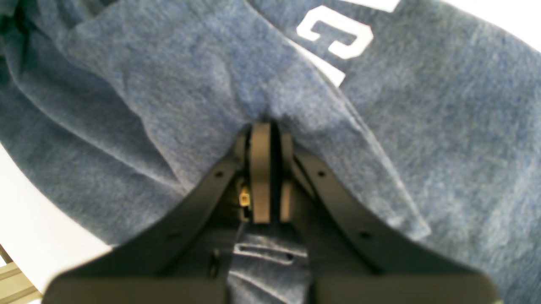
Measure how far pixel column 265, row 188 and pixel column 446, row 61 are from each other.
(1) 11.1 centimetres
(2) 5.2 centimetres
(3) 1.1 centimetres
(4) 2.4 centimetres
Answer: (1)
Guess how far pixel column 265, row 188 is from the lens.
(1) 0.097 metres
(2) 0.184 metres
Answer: (1)
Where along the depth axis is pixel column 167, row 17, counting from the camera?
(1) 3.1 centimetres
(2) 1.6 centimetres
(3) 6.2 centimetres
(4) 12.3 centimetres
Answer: (4)
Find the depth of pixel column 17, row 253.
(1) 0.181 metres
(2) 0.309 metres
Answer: (1)
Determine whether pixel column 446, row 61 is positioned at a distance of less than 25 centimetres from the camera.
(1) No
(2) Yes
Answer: (2)
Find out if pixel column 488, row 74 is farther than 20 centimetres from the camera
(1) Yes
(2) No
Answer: (2)
